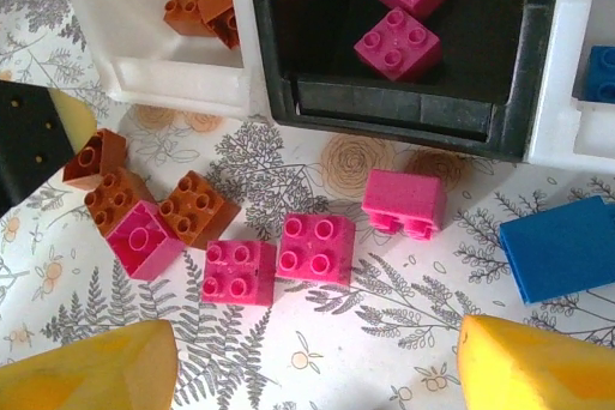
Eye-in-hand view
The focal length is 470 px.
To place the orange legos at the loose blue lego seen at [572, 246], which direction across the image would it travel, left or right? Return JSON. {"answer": "right"}
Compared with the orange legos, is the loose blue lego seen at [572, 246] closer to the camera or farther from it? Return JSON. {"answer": "closer"}
